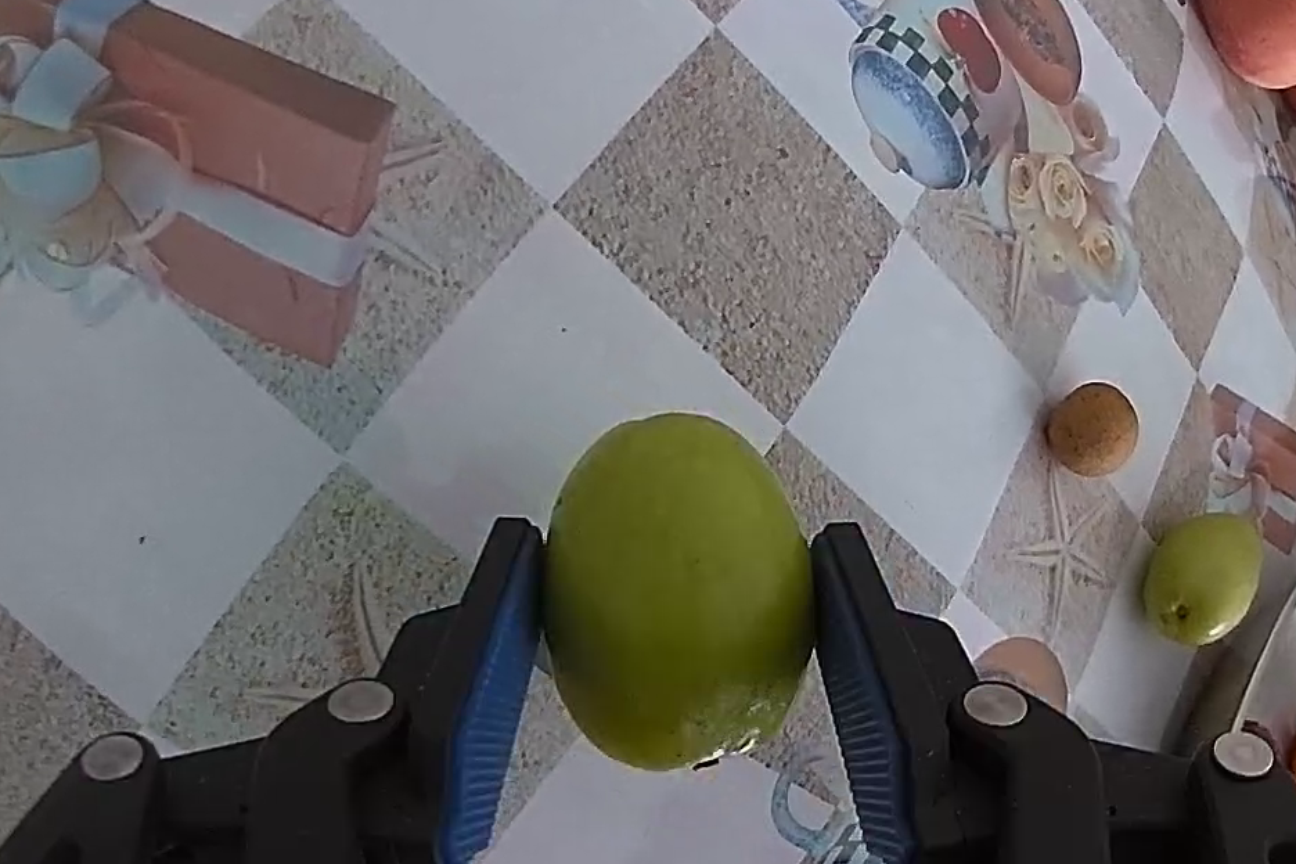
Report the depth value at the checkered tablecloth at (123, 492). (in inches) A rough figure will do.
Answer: 5 in
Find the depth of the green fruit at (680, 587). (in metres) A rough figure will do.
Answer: 0.10 m
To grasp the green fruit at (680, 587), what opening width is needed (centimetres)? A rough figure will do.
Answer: 3 cm
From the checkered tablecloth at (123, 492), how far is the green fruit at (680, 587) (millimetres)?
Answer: 94 mm
